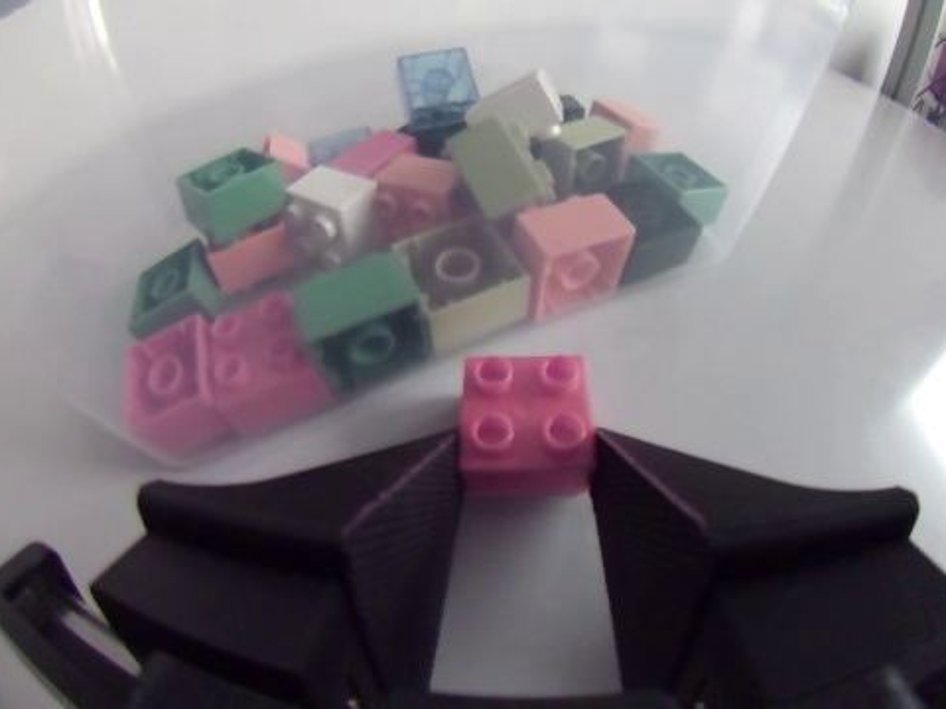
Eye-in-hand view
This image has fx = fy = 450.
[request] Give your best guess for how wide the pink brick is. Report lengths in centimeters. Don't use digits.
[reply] three centimetres
